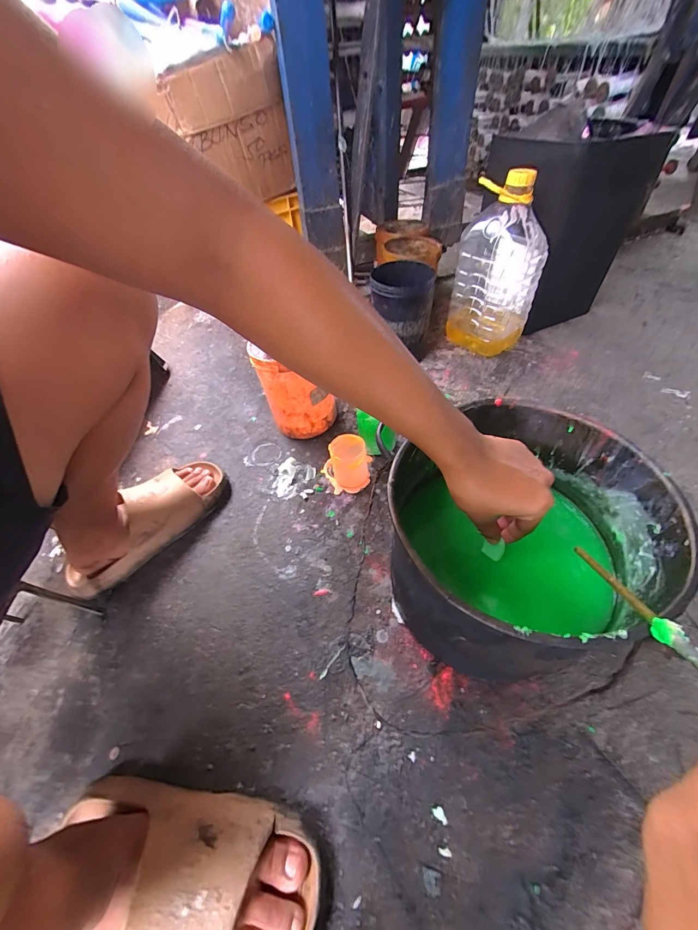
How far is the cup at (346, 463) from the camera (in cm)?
59.9
